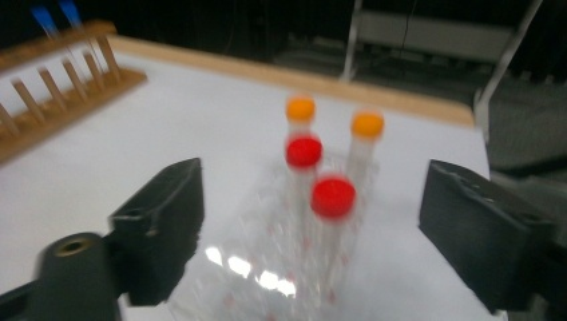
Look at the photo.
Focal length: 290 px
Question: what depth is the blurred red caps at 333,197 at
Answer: ~5.1 in

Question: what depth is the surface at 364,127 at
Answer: ~7.3 in

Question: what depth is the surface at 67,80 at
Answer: ~18.9 in

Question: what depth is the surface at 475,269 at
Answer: ~2.8 in

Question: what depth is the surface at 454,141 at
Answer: ~14.3 in

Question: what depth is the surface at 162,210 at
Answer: ~2.7 in

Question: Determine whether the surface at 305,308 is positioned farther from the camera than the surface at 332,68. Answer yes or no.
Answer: no

